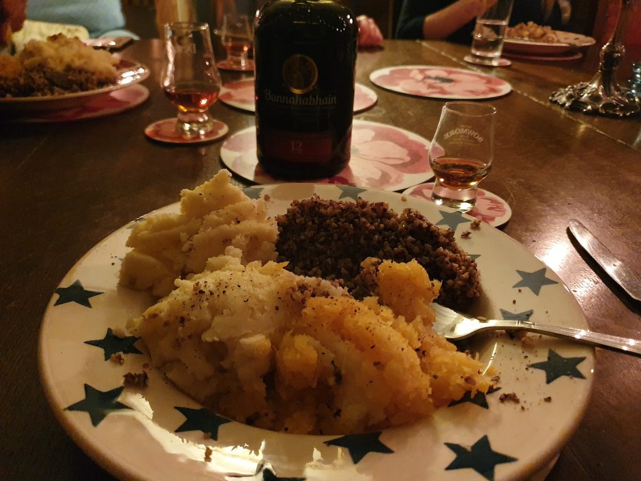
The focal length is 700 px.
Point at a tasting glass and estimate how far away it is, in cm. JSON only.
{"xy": [191, 76], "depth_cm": 69.4}
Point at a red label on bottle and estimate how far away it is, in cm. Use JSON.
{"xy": [297, 147], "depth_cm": 56.6}
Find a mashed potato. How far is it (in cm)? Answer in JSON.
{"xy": [305, 347], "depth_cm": 37.2}
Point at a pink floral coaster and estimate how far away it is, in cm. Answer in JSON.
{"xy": [365, 166], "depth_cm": 63.5}
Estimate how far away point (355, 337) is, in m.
0.38
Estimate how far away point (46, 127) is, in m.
0.71
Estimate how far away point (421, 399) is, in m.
0.36
